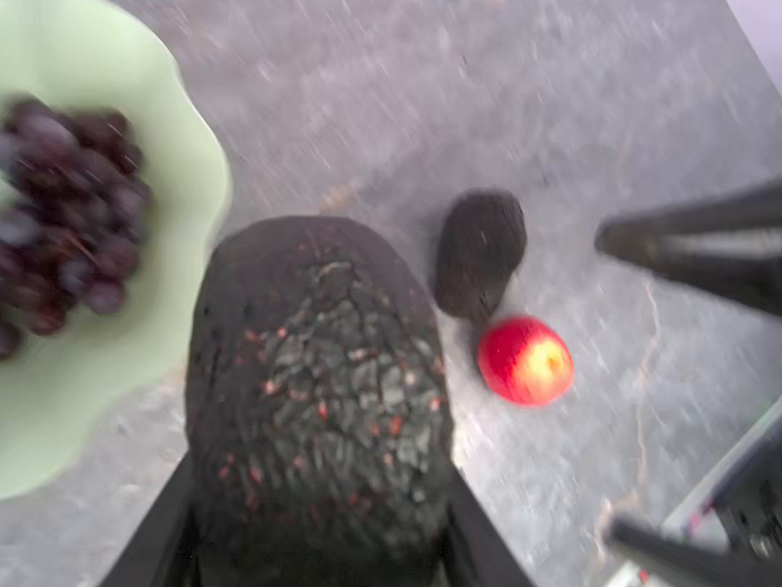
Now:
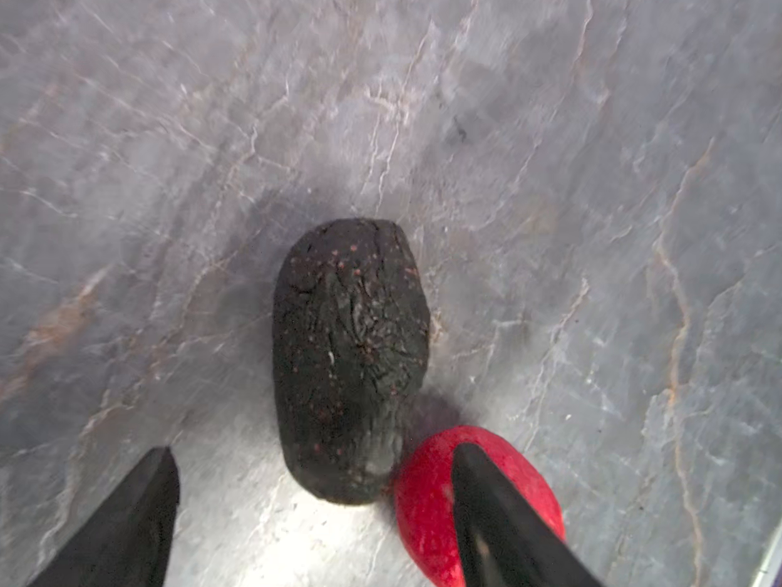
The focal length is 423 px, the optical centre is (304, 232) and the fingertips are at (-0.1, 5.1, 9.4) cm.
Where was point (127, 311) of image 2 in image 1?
[367, 204]
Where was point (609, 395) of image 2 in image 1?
[603, 356]
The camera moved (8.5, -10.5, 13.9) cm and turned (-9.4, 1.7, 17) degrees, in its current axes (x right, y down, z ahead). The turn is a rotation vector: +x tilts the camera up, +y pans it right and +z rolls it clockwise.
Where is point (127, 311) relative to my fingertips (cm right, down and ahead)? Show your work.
Match in image 1: (367, 204)
Lens distortion: small
Without the rotation = (367, 204) rotated by (9.4, -1.7, -17) degrees = (334, 118)
Parallax in x = 334 − 127 = 207 px
Pixels from centre = 334 − 304 = 30 px
Depth = (focal length × move right − pixels from centre × move ahead) / parallax = (423 × 8.5 − 30 × 13.9) / 207 = (3595.5 − 417) / 207 = 3178.5 / 207 = 15.4 cm
Right of the camera ≈ -6.4 cm
Down from the camera ≈ 2.7 cm
From the fingertips = (right, down, depth) − fingertips = (-6.4, 2.7, 15.4) − (-0.1, 5.1, 9.4) = (-6.3, -2.4, 6.0) cm
Would closing now pinch that exact spot? no
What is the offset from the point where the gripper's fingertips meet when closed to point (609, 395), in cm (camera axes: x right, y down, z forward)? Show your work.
Match in image 1: (603, 356)
Lens distortion: small
Without the rotation = (603, 356) rotated by (9.4, -1.7, -17) degrees = (592, 196)
Parallax in y = 196 − 395 = -199 px
Pixels from centre = 196 − 232 = -36 px
Depth = (focal length × move down − pixels from centre × move ahead) / parallax = (423 × (-10.5) − (-36) × 13.9) / (-199) = (-4441.5 − (-500.4)) / (-199) = -3941.1 / (-199) = 19.8 cm
Right of the camera ≈ 14.3 cm
Down from the camera ≈ 7.1 cm
From the fingertips = (right, down, depth) − fingertips = (14.3, 7.1, 19.8) − (-0.1, 5.1, 9.4) = (14.4, 2.0, 10.4) cm
Would closing now pinch that exact spot? no
